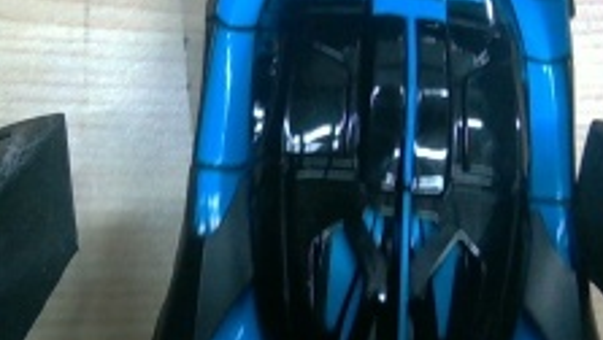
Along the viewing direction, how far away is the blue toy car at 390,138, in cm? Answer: Roughly 7.6 cm.
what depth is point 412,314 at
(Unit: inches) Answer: Roughly 2.9 in from the viewpoint.
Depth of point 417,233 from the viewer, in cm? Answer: I'd estimate 7.4 cm.
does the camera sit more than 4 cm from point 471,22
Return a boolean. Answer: True
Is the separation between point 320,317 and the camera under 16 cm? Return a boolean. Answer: True
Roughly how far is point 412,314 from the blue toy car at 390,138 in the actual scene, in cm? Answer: Roughly 2.2 cm in a straight line.
